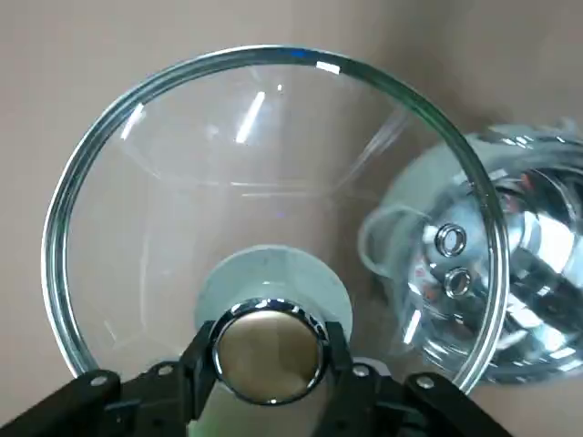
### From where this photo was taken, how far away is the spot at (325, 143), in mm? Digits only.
382

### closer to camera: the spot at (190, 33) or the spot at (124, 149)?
spot at (124, 149)

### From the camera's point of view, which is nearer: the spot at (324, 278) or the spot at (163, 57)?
spot at (324, 278)

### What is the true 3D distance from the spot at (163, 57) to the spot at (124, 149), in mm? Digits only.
185

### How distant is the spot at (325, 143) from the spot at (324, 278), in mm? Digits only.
253

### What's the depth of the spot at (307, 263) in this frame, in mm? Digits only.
155

